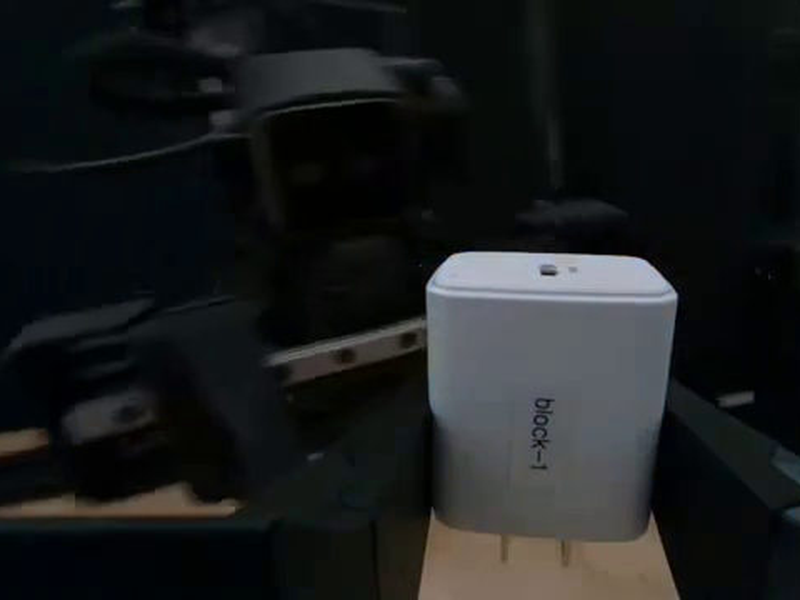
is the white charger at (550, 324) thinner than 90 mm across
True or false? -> true
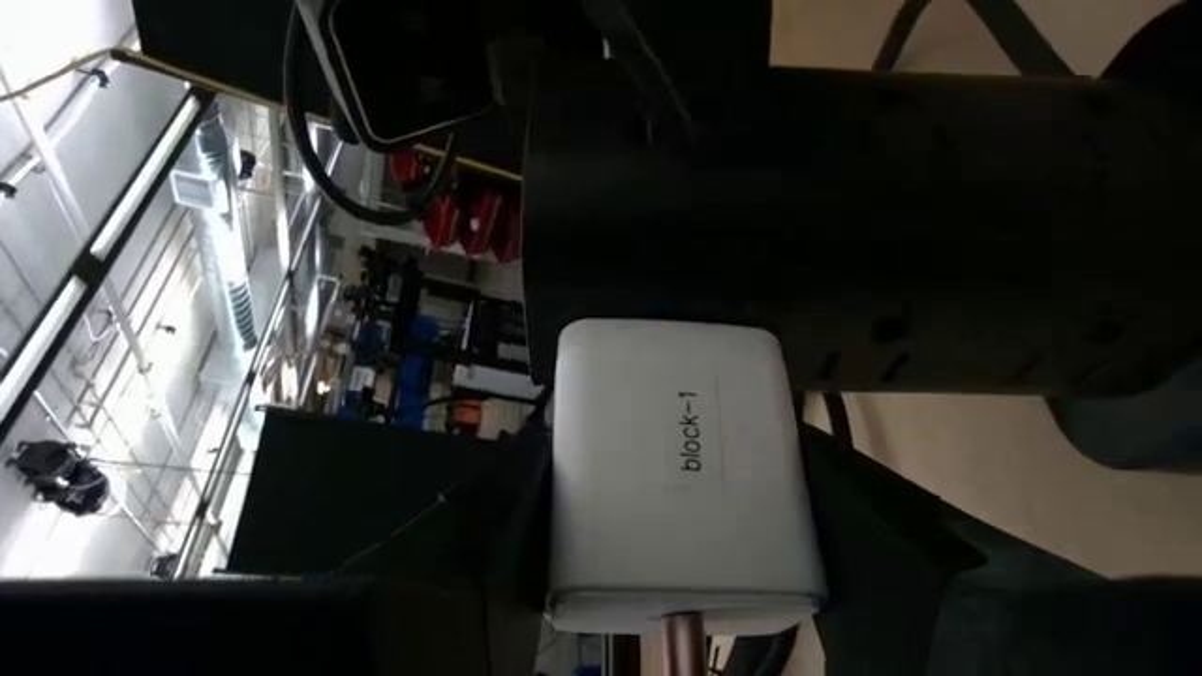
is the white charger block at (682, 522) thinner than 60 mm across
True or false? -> true
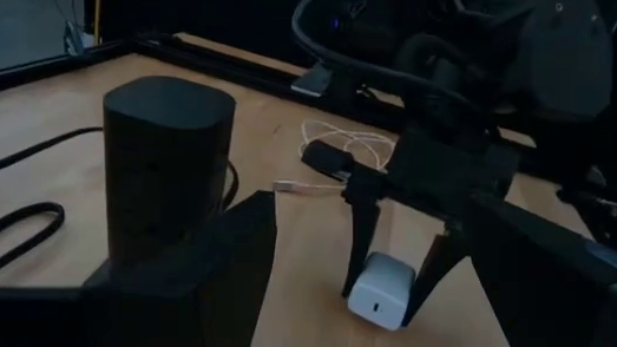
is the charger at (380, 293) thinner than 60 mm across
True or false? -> true
